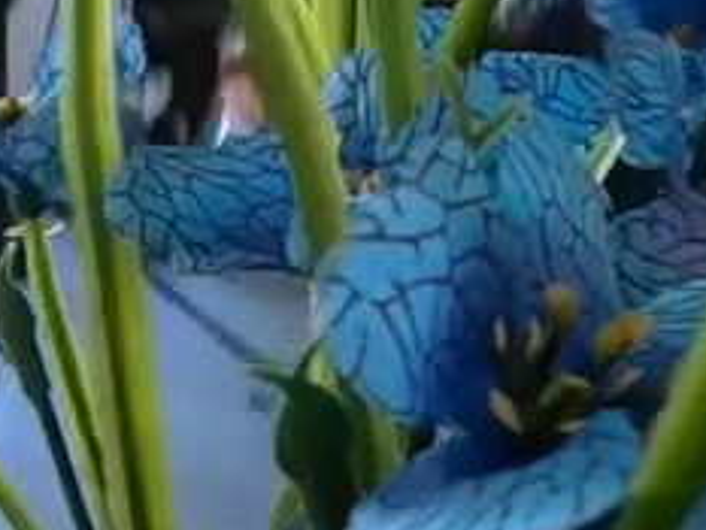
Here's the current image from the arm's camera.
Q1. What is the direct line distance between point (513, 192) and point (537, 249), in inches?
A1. 0.2 inches.

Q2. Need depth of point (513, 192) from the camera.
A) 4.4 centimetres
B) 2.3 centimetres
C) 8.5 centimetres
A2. C

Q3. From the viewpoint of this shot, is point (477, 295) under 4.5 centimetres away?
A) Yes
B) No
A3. B

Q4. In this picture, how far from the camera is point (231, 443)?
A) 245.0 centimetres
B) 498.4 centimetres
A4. A

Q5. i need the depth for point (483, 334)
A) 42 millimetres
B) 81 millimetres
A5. B

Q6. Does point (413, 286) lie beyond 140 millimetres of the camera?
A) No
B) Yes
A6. A

